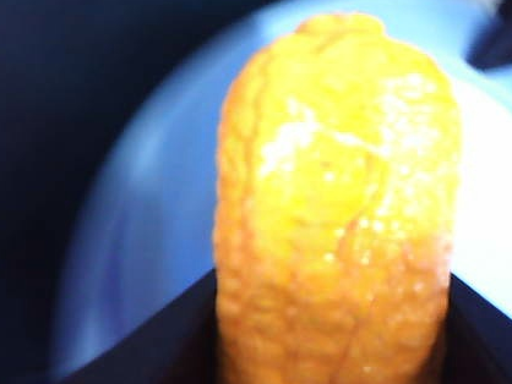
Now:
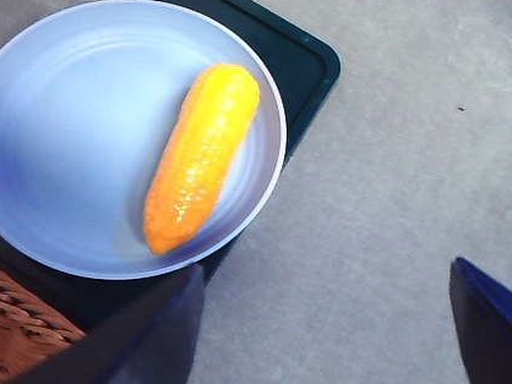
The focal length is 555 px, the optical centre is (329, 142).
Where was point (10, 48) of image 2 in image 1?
out of view
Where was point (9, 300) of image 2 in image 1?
out of view
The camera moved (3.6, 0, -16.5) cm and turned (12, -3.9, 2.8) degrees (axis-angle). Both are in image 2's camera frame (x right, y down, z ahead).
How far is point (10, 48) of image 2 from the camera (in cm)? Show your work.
In image 1: out of view, so can't triangulate
Depth ≈ 37.6 cm
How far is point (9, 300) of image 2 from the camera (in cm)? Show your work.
In image 1: out of view, so can't triangulate
Depth ≈ 28.4 cm
